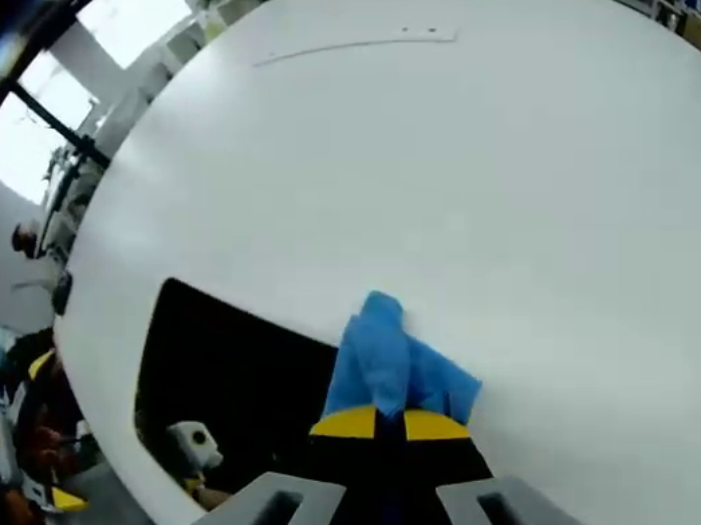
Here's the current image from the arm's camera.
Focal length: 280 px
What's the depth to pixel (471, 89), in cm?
about 18.9 centimetres
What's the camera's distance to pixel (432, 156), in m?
about 0.174 metres
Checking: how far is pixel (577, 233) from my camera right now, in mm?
about 126 millimetres
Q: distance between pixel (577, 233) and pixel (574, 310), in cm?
about 4.7 centimetres
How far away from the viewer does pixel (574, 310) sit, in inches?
about 4.5 inches
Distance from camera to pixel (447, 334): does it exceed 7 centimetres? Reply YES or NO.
YES
